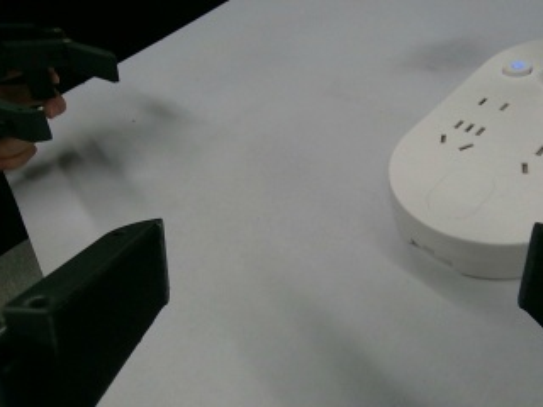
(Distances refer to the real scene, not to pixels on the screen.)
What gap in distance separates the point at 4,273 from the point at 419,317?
1.525 meters

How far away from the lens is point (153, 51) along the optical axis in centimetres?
52.7

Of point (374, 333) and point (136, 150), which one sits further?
point (136, 150)

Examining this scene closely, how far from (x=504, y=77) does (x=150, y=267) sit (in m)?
0.228

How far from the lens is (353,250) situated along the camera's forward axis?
0.664ft

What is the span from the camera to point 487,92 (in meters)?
0.206

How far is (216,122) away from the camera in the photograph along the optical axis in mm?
344

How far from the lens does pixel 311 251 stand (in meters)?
0.212

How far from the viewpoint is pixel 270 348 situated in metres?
0.182

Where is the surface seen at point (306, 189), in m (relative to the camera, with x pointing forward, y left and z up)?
(0.247, -0.024, 0.010)

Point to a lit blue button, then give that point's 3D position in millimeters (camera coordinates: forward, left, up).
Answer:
[520,65], at (209, -150, 84)

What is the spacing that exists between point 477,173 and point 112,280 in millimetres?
164

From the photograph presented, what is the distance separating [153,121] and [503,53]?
0.313 metres

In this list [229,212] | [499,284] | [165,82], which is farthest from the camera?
[165,82]

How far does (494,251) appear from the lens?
0.147 metres

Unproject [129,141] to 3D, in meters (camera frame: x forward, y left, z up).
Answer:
(0.373, 0.137, 0.060)

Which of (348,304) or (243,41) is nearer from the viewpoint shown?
(348,304)

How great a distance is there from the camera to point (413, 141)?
0.199 m
